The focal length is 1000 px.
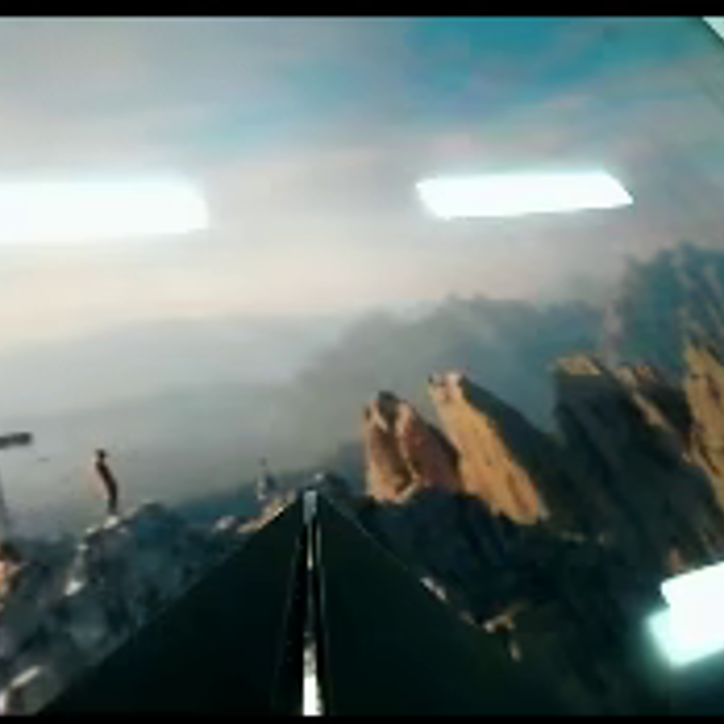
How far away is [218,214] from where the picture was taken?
26.58 inches

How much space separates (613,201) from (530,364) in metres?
0.239

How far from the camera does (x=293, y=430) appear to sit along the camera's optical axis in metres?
0.580

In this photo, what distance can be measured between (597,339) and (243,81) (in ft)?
1.101

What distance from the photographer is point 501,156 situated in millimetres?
845

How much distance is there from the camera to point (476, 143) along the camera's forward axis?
844 millimetres

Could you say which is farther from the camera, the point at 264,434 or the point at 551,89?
the point at 551,89

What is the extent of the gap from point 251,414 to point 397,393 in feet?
0.331

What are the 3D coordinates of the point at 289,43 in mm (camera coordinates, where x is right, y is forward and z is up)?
(-61, 839, 267)

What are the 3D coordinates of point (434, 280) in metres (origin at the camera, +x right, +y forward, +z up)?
(0.051, 0.711, 0.057)

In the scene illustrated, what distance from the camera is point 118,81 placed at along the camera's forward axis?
0.728 m

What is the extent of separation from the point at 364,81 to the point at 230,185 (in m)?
0.206

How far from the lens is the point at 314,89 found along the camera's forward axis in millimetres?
809

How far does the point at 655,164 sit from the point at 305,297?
0.428 m

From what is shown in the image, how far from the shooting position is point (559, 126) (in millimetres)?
908

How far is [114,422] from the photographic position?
539 mm

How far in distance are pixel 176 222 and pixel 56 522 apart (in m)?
0.241

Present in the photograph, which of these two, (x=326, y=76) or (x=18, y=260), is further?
(x=326, y=76)

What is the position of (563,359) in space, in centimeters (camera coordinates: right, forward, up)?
(14.0, 70.4, 0.1)

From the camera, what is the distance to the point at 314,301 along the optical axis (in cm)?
65.4

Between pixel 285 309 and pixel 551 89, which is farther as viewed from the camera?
pixel 551 89
